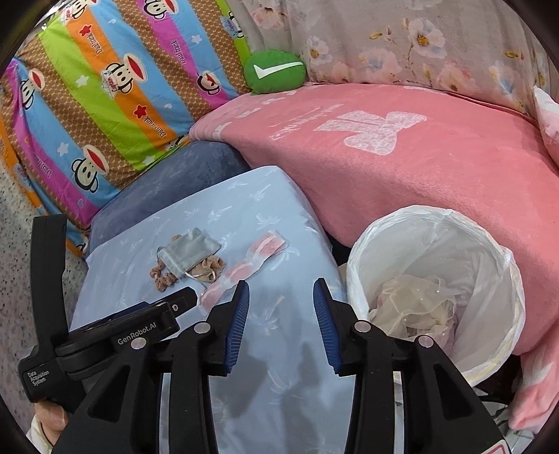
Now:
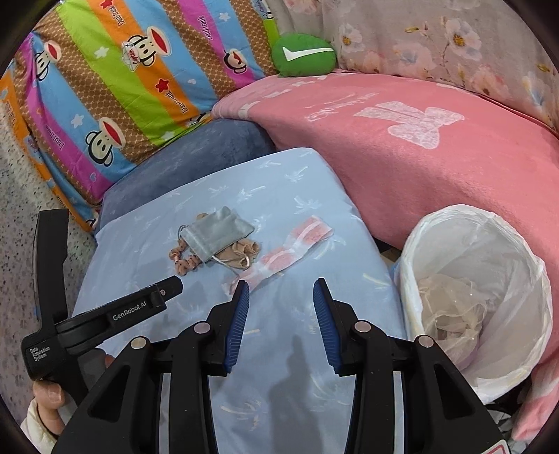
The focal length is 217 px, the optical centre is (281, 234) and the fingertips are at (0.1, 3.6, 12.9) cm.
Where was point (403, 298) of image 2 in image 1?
[349, 300]
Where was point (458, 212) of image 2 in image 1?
[411, 214]
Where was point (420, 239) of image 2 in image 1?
[368, 244]
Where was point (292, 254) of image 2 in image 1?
[251, 266]
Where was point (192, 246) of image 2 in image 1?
[168, 264]
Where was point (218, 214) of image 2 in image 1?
[190, 235]
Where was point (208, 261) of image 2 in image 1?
[182, 277]
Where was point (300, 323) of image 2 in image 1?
[257, 327]
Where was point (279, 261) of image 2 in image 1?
[239, 273]
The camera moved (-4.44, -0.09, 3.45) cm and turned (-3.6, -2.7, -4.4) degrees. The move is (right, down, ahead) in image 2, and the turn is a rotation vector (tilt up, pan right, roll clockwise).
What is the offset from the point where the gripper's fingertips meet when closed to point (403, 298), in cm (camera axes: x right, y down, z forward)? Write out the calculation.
Match in image 1: (349, 300)
Lens distortion: too large to triangulate
Depth: about 18.8 cm
Right of the camera: about 12.5 cm
Down from the camera: about 6.4 cm
Offset = (right, down, depth) - fingertips = (12.5, 6.4, 18.8) - (0.1, 3.6, 12.9) = (12.4, 2.8, 5.9) cm
If I closed now, would that point be between the fingertips? no
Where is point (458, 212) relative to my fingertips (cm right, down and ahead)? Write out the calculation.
Match in image 1: (411, 214)
Lens distortion: too large to triangulate
Depth: about 22.1 cm
Right of the camera: about 24.3 cm
Down from the camera: about -3.0 cm
Offset = (right, down, depth) - fingertips = (24.3, -3.0, 22.1) - (0.1, 3.6, 12.9) = (24.2, -6.6, 9.2) cm
If I closed now, would that point be between the fingertips? no
